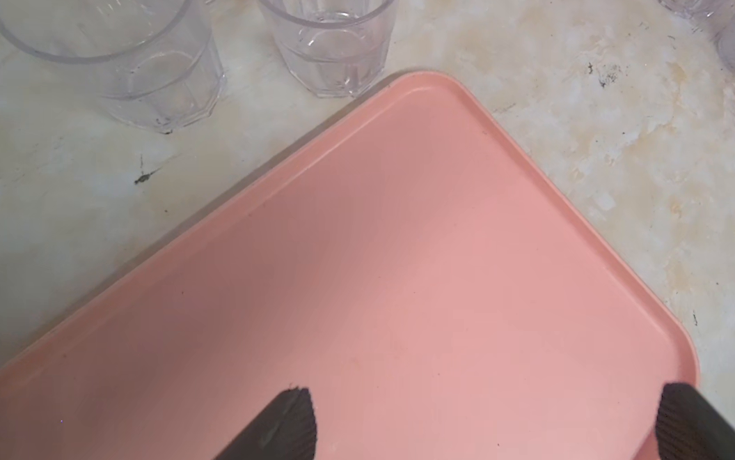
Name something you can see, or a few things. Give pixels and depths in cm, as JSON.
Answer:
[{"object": "table", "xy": [529, 4], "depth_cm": 34.4}]

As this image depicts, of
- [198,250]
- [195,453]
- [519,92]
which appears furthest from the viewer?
[519,92]

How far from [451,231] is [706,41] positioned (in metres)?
0.28

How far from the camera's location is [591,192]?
0.31 m

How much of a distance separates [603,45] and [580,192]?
0.12 m

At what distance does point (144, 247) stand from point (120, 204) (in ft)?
0.09

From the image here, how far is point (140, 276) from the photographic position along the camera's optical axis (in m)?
0.29

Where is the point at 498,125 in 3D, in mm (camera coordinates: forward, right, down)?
(304, 89, -67)

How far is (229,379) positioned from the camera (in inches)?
11.28

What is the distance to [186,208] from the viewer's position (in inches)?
12.28

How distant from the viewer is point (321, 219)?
0.30 meters

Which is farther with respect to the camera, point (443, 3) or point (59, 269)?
point (443, 3)

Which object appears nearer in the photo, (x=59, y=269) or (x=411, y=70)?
(x=59, y=269)

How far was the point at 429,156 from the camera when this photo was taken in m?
0.31

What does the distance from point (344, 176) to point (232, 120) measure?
8.0 cm

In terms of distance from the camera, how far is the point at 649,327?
0.28 metres

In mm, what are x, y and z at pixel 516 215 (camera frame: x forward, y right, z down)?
(301, 99, -9)

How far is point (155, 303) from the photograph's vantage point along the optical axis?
297mm
